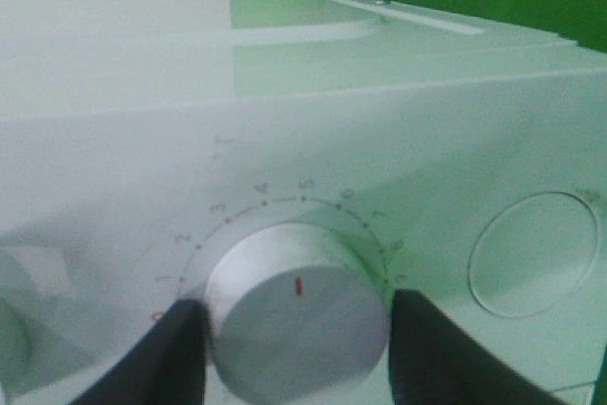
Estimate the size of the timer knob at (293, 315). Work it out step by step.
True size ≈ 3.5 cm
Edges: (267, 229), (317, 391)
Apparent size = √((317 − 267)² + (391 − 229)²) = 170 px
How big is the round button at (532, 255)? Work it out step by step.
True size ≈ 3.4 cm
Edges: (483, 305), (584, 204)
Apparent size = √((584 − 483)² + (305 − 204)²) = 143 px
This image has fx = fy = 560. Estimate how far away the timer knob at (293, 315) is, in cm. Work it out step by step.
Distance = focal length × true size / apparent size = 560 × 3.5 / 170 = 11.5 cm
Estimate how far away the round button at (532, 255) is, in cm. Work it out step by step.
Distance = focal length × true size / apparent size = 560 × 3.4 / 143 = 13.3 cm
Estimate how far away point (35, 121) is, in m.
0.101
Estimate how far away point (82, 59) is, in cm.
14.4
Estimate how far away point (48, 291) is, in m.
0.114
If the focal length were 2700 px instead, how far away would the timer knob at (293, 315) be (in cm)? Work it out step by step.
Distance = focal length × true size / apparent size = 2700 × 3.5 / 170 = 55.6 cm
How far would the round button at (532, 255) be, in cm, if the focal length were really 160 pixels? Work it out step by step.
Distance = focal length × true size / apparent size = 160 × 3.4 / 143 = 3.8 cm
